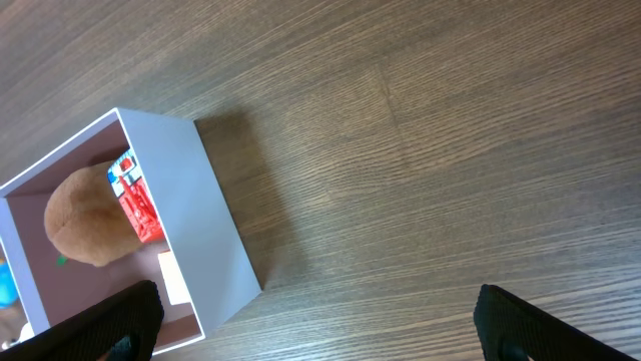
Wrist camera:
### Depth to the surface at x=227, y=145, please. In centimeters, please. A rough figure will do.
33 centimeters, roughly.

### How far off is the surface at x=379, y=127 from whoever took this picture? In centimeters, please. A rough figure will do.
28 centimeters, roughly.

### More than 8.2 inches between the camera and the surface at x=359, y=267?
Yep.

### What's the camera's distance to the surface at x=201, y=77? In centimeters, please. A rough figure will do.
33 centimeters or so.

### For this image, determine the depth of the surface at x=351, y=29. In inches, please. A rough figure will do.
Approximately 11 inches.

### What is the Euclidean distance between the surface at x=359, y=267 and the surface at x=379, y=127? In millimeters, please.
The distance is about 126 millimeters.

